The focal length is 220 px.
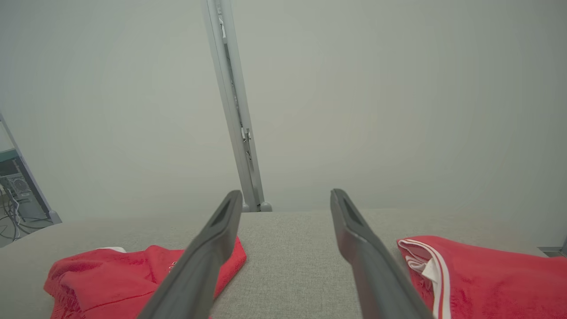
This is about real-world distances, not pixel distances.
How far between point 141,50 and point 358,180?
2.502ft

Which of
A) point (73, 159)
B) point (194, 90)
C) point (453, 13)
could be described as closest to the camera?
point (453, 13)

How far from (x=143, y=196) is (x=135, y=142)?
21.1 centimetres

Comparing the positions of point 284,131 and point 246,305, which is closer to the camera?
point 246,305

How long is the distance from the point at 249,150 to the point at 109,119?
19.75 inches

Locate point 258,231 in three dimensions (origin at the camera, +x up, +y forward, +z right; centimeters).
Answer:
(-12.8, 38.0, -4.1)

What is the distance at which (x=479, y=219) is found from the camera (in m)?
0.340

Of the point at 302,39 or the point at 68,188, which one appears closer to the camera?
the point at 302,39

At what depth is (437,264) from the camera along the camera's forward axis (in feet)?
0.696

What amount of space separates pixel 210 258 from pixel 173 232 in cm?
40.2

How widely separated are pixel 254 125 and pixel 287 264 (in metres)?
0.464

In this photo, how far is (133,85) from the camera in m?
0.687

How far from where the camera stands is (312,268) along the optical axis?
28.0 centimetres

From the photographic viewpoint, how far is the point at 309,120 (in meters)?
0.638

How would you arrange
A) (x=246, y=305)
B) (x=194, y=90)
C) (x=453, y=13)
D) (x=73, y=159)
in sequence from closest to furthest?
(x=246, y=305), (x=453, y=13), (x=194, y=90), (x=73, y=159)

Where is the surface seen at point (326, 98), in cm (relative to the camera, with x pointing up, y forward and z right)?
(16.8, 60.9, 12.4)

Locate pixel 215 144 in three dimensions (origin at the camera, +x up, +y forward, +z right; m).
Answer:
(0.045, 0.708, -0.217)

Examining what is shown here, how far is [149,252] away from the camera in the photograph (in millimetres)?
299

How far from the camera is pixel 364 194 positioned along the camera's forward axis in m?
0.674

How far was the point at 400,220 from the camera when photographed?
36.2 centimetres

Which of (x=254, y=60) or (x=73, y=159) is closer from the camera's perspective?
(x=254, y=60)

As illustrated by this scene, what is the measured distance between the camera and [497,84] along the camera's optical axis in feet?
1.666

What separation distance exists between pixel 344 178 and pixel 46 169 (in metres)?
1.179
